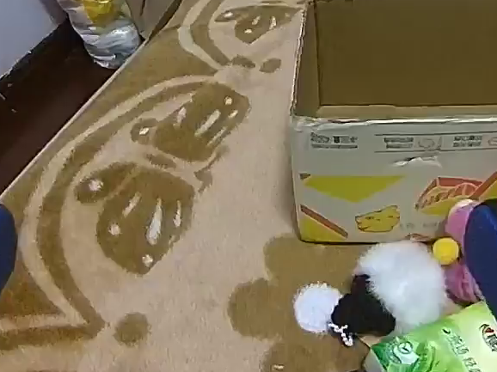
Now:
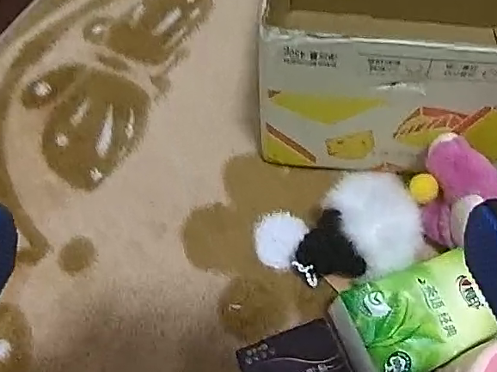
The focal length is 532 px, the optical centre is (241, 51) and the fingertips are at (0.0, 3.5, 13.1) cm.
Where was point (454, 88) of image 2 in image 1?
[465, 158]
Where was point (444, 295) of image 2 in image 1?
[469, 342]
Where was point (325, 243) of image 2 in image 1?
[357, 304]
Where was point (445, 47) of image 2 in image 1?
[453, 121]
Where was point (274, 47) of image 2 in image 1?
[302, 135]
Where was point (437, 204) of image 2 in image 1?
[459, 265]
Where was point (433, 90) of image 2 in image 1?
[447, 162]
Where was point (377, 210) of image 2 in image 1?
[403, 271]
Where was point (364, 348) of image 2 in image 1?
out of view
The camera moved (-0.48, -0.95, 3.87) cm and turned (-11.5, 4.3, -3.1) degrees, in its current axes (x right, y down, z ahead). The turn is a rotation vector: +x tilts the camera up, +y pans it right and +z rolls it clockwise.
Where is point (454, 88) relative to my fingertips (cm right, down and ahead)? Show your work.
Same point in image 1: (465, 158)
Lens distortion: too large to triangulate
Depth ≈ 25.0 cm
Right of the camera ≈ 10.6 cm
Down from the camera ≈ 1.9 cm
From the fingertips = (right, down, depth) - fingertips = (10.6, 1.9, 25.0) - (0.0, 3.5, 13.1) = (10.6, -1.6, 11.9) cm
Is that point where the fingertips would close? no
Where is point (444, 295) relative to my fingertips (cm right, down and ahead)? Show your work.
Same point in image 1: (469, 342)
Lens distortion: too large to triangulate
Depth ≈ 22.5 cm
Right of the camera ≈ 9.9 cm
Down from the camera ≈ 11.9 cm
From the fingertips = (right, down, depth) - fingertips = (9.9, 11.9, 22.5) - (0.0, 3.5, 13.1) = (9.9, 8.4, 9.4) cm
Is that point where the fingertips would close? no
